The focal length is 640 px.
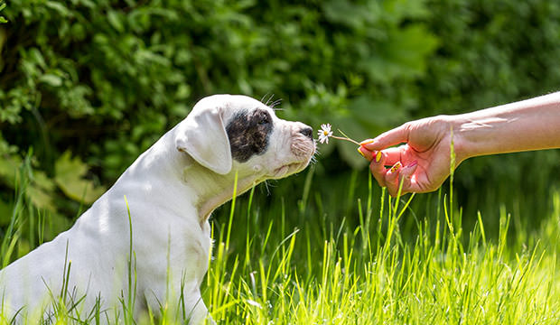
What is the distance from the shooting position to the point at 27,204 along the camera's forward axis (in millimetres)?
3350

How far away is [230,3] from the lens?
13.1 ft

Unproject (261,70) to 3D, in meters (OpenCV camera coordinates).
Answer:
(-0.12, -0.60, 4.21)

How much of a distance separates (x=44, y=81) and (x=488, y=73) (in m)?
3.91

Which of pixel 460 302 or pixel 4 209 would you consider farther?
pixel 4 209

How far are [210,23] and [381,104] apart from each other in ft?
5.15

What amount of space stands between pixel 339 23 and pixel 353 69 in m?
0.36

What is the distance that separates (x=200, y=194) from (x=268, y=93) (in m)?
2.05

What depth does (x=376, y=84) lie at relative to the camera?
5086 millimetres

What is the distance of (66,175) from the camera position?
3555 mm

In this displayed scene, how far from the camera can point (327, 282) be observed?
2512 millimetres

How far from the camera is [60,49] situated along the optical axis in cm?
357

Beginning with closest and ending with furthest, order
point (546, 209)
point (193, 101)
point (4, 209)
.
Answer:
point (4, 209) < point (193, 101) < point (546, 209)

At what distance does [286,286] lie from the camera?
2.53 m

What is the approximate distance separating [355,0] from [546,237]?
2.20 meters

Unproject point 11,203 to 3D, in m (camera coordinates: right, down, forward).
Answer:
(-1.40, 0.21, 3.36)

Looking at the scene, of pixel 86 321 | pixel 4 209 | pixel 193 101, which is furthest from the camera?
pixel 193 101

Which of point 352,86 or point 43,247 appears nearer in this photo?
point 43,247

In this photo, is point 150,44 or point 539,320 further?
point 150,44

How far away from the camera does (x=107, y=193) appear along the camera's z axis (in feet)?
7.82

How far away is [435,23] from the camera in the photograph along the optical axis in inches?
220

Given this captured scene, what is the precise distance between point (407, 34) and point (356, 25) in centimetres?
67

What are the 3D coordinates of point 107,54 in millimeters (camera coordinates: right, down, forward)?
(-919, -576, 3443)
